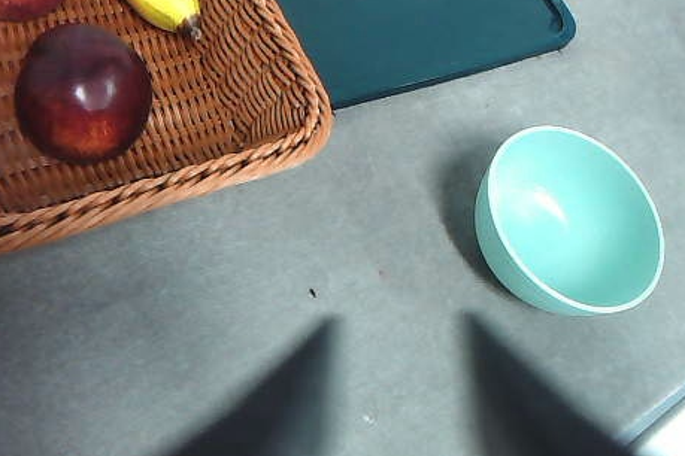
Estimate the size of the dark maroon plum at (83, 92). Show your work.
Real size ≈ 6.6 cm
Edge pixels: (83, 24), (83, 164)
Size in the image = 164 - 24 = 140 px
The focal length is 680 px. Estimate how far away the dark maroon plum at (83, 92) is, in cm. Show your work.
Distance = focal length * real size / size in the image = 680 * 6.6 / 140 = 32.1 cm
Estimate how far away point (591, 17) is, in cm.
59.0
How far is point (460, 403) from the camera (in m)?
0.380
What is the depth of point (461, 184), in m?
0.454
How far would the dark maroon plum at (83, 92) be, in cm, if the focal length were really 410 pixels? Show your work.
Distance = focal length * real size / size in the image = 410 * 6.6 / 140 = 19.3 cm
